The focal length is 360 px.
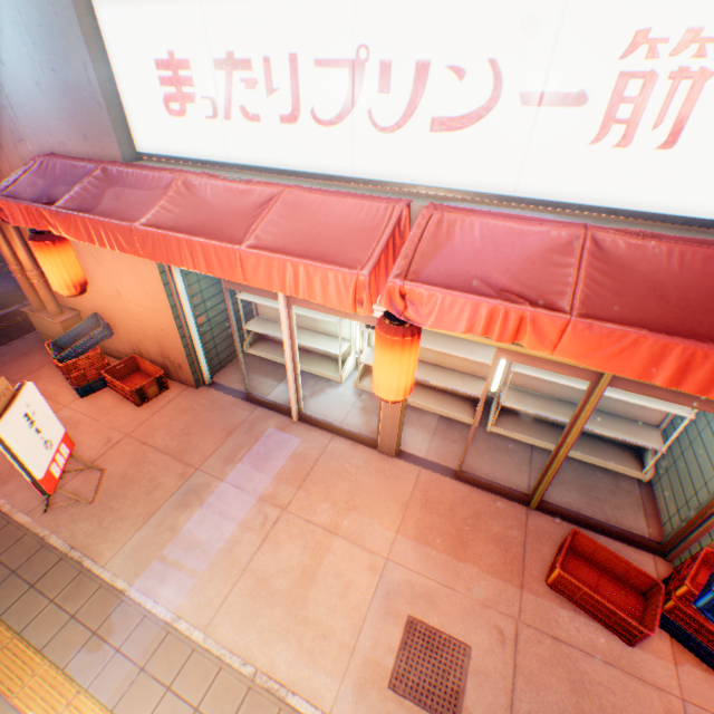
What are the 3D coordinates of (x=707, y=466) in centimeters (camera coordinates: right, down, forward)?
(417, 130, 424)

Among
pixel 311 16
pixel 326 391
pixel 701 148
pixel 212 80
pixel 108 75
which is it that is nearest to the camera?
pixel 701 148

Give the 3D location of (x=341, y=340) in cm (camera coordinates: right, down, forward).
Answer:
(-29, -32, 696)

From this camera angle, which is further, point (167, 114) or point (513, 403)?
point (513, 403)

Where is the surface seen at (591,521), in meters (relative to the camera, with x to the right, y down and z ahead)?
(3.09, 2.16, 4.69)

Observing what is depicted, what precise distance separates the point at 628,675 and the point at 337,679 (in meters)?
2.88

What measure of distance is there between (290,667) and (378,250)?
13.3ft

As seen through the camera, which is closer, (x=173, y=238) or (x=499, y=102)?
(x=499, y=102)

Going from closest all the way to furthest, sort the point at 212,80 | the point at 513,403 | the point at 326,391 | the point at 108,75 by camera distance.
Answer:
the point at 212,80 → the point at 108,75 → the point at 513,403 → the point at 326,391

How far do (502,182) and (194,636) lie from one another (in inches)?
210

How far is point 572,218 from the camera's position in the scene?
3.02 meters

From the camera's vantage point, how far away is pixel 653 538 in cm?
465

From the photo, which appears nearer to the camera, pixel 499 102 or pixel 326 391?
pixel 499 102

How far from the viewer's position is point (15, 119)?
4.83 meters

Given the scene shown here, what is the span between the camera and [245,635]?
3721 millimetres

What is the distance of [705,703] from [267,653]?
13.9ft

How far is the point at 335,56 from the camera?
309cm

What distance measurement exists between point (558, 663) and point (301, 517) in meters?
3.15

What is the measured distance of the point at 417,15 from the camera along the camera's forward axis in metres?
2.72

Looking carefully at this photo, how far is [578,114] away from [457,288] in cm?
155

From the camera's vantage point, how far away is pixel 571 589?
13.0 ft

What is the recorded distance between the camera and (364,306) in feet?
9.37

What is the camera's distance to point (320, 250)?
3115mm
